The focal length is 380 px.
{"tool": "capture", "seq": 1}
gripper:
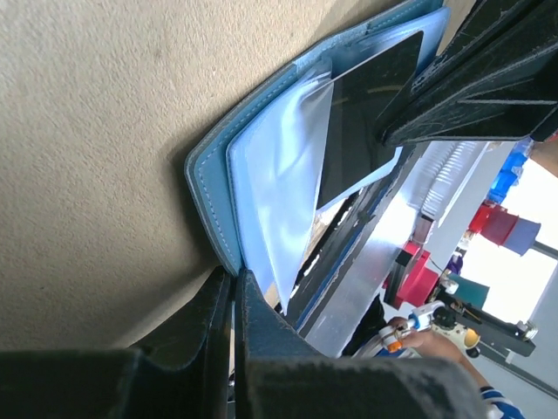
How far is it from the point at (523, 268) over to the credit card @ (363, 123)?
2.9 m
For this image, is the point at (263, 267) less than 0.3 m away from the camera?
Yes
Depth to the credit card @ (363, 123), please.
0.2 m
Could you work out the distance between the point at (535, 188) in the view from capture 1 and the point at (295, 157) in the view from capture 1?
3.1 m
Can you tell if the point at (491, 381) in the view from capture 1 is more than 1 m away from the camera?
Yes
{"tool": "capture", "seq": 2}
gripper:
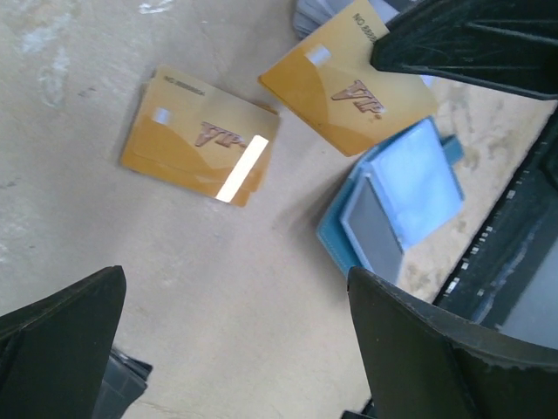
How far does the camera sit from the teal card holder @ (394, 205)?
0.3 m
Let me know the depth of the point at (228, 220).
0.3 m
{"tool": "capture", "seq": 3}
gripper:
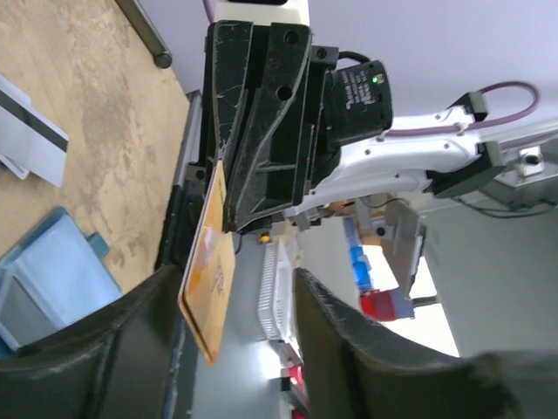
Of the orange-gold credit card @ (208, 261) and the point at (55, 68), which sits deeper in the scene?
The point at (55, 68)
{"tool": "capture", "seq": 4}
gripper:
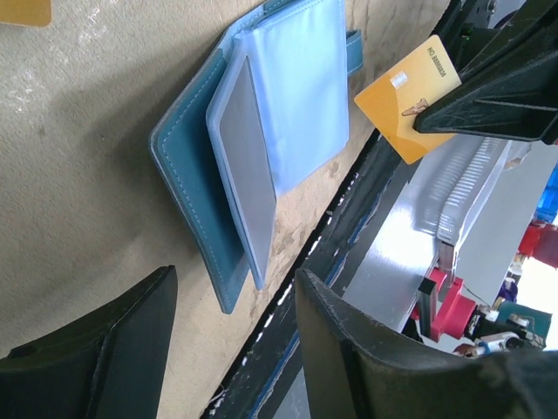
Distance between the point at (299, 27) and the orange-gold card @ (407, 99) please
0.1 m
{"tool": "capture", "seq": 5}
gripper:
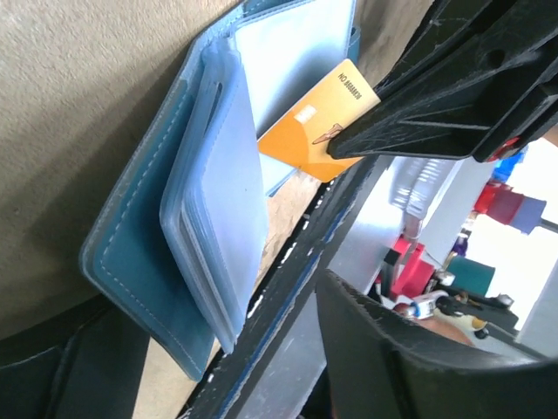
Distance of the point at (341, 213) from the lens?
0.3 m
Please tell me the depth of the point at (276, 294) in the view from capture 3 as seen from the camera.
0.8 m
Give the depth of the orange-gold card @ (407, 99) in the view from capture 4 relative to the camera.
0.2 m
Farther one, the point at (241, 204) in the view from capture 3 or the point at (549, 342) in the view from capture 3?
The point at (549, 342) in the view from capture 3
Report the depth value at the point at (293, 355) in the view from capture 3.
0.9 m
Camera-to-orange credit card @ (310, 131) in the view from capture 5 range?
0.2 m
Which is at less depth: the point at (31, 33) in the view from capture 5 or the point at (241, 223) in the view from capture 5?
The point at (31, 33) in the view from capture 5
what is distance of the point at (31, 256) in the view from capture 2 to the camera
0.2 m
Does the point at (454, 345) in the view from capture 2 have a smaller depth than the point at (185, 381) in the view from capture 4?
Yes
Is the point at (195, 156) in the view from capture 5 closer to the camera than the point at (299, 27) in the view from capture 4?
Yes
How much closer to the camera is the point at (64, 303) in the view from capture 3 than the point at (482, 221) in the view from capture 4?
2.2 m
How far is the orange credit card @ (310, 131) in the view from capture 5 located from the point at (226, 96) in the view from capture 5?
0.1 m
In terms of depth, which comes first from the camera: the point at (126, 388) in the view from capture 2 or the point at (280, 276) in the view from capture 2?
The point at (126, 388) in the view from capture 2
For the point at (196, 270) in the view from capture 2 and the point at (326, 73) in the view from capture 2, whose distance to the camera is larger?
The point at (196, 270) in the view from capture 2
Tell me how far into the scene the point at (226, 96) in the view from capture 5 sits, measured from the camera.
0.1 m
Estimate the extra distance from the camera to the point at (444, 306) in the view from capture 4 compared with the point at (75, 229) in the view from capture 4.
0.8 m
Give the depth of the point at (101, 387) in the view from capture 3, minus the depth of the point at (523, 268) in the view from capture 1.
-2.5 m
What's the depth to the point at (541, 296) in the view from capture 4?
2.5 m
